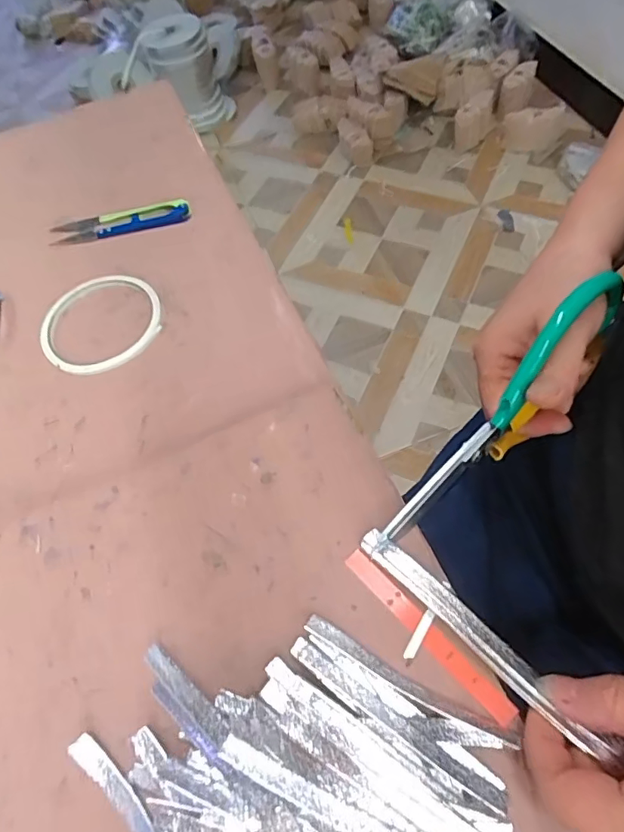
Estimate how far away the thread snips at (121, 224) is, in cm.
44.2
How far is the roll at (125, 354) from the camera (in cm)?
38.9
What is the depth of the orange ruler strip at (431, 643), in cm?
24.8
